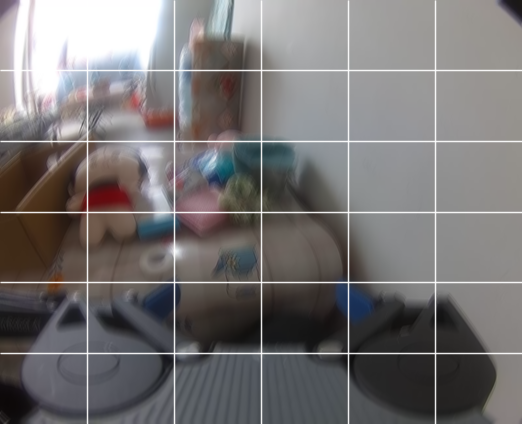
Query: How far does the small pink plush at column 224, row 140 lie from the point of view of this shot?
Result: 53.5 centimeters
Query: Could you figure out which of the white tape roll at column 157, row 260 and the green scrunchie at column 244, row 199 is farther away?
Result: the green scrunchie
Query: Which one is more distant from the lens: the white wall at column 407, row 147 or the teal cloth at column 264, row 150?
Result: the teal cloth
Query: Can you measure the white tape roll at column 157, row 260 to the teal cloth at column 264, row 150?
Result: 27.5 centimeters
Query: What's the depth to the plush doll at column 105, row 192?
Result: 33.2 centimeters
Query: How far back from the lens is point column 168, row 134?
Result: 201.4 centimeters
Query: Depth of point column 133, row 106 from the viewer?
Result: 285.2 centimeters
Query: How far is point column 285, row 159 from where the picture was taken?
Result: 43.6 centimeters
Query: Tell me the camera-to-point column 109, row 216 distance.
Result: 32.8 centimeters
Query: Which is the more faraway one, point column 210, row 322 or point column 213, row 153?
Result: point column 213, row 153
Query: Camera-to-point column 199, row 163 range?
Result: 50.7 centimeters
